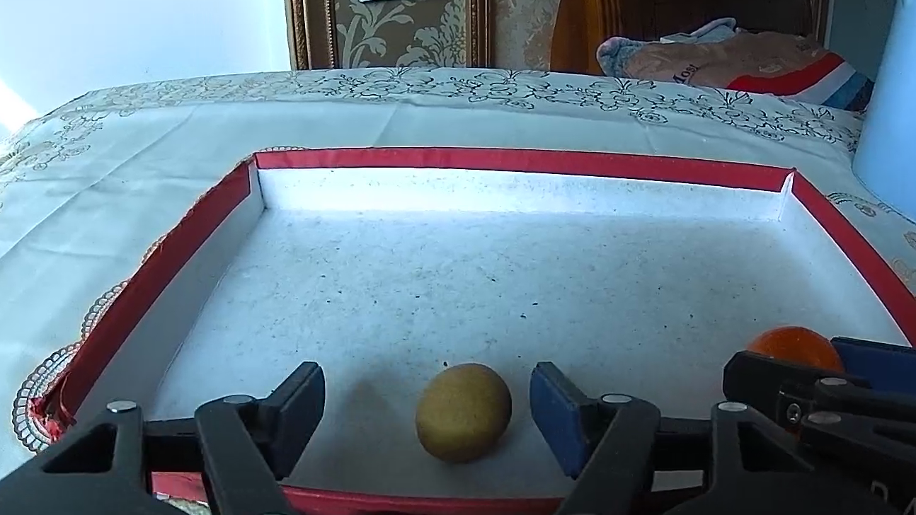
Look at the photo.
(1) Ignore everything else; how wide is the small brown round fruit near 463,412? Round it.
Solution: about 3cm
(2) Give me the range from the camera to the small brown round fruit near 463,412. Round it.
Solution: about 15cm
